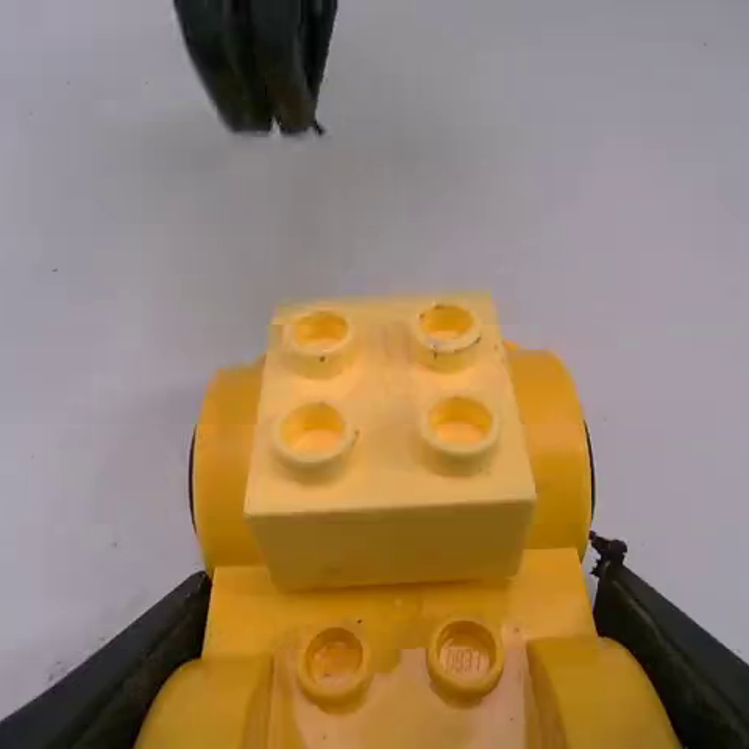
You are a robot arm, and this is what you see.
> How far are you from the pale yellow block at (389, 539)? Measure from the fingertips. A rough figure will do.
My estimate: 0.03 metres.
